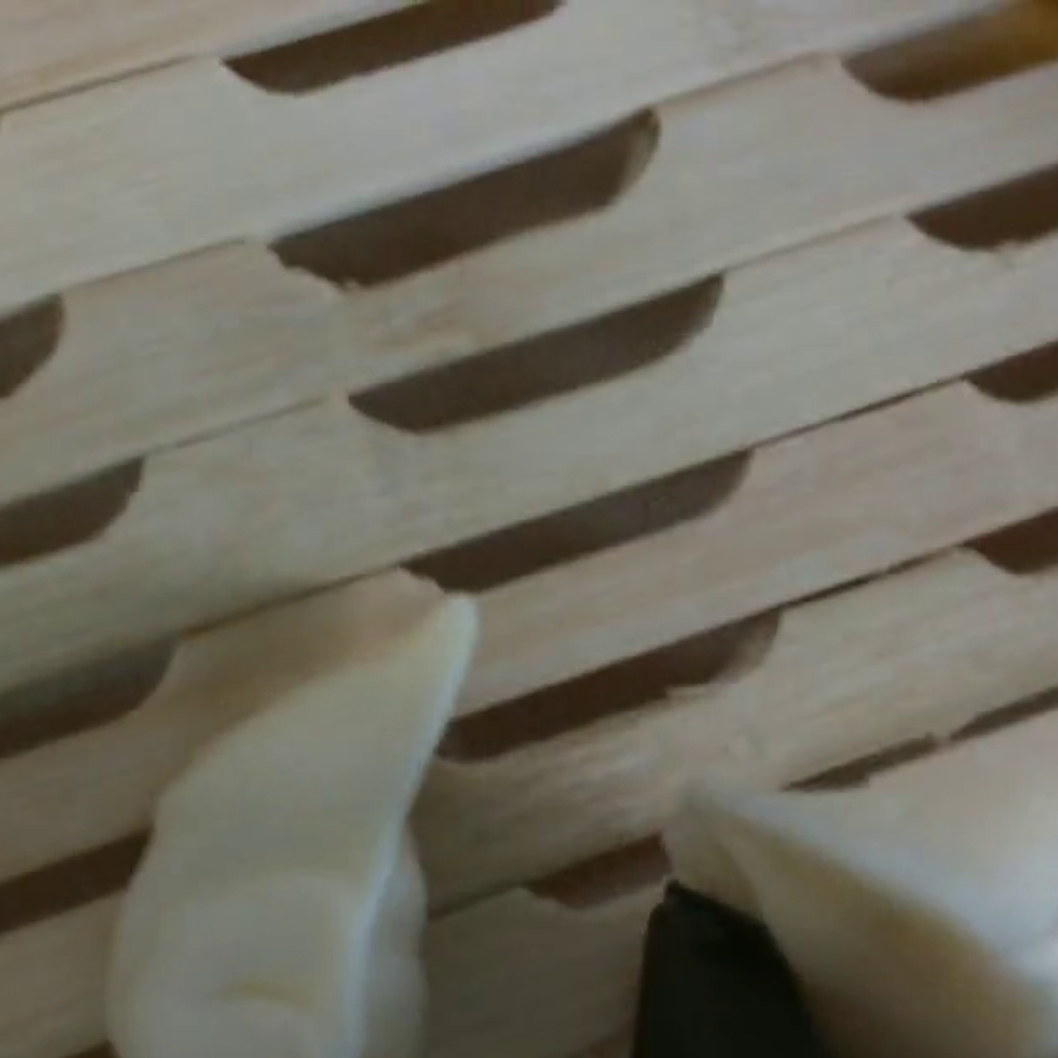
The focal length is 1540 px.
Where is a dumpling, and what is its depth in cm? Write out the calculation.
Pixel: (267, 951)
Opposite edges: (125, 902), (422, 921)
Span in the image = √((422 − 125)² + (921 − 902)²) = 298 px
Physical span ≈ 2.2 cm
Distance from the camera = focal length × physical span ÷ span in the image = 1540 × 2.2 ÷ 298 = 11.4 cm
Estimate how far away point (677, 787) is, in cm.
12.6
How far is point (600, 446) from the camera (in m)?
0.13
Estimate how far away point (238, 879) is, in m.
0.11
